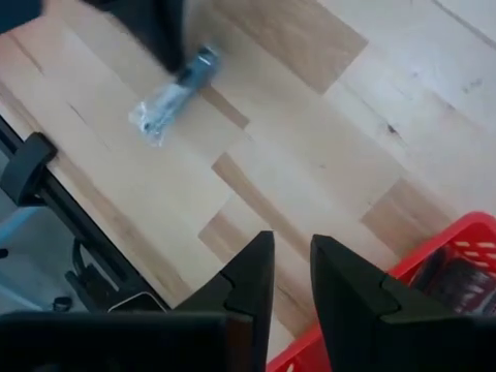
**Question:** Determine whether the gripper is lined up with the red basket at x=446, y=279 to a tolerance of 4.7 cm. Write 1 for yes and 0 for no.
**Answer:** 0

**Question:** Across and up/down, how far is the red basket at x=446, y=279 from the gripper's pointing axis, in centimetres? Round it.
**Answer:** Right 9 cm, down 6 cm.

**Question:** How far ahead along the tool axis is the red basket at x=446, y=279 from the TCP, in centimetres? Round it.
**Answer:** Approx. 6 cm.

